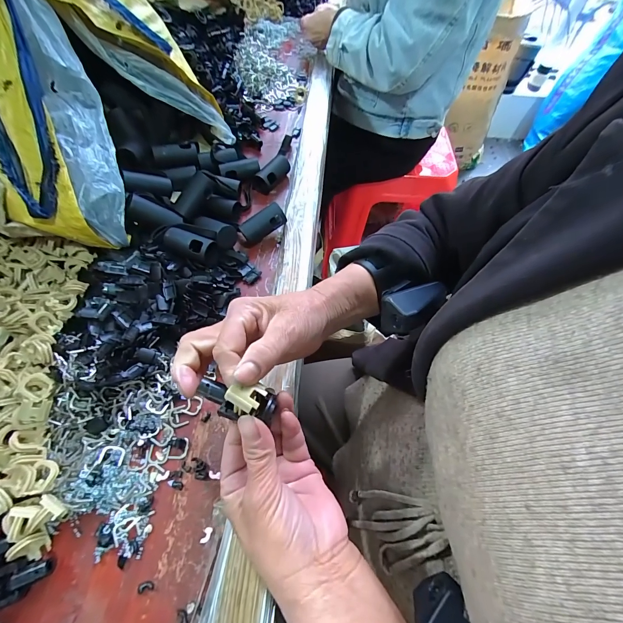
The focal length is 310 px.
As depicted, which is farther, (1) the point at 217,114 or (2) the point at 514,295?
(1) the point at 217,114

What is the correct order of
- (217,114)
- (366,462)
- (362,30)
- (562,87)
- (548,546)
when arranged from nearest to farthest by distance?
(548,546) → (366,462) → (217,114) → (362,30) → (562,87)

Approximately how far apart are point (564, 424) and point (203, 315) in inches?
12.72

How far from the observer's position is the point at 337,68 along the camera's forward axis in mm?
631

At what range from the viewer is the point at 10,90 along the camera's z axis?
31.1 centimetres

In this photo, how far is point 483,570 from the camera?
4.99 inches

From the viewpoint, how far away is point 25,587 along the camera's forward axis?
0.23 metres

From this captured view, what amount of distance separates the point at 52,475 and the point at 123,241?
0.811ft

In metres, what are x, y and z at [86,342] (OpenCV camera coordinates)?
(-0.236, 0.032, 0.323)

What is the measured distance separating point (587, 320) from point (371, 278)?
16.1 cm

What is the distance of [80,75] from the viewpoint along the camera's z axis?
340 millimetres

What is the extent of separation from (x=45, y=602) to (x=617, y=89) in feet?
1.64

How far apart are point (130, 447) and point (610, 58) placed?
7.082 ft

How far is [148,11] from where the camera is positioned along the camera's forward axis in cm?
41.4

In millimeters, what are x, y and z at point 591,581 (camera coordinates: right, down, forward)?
(90, 87, 99)

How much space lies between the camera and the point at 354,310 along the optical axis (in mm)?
270

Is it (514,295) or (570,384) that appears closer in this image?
(570,384)

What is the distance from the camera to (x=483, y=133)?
1501mm

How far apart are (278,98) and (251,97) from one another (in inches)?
2.08

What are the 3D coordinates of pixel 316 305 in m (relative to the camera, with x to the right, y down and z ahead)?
(0.004, -0.005, 0.234)

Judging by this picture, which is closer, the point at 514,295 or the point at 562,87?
the point at 514,295

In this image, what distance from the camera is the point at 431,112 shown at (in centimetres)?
66.8

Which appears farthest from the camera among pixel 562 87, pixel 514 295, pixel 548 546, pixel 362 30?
pixel 562 87
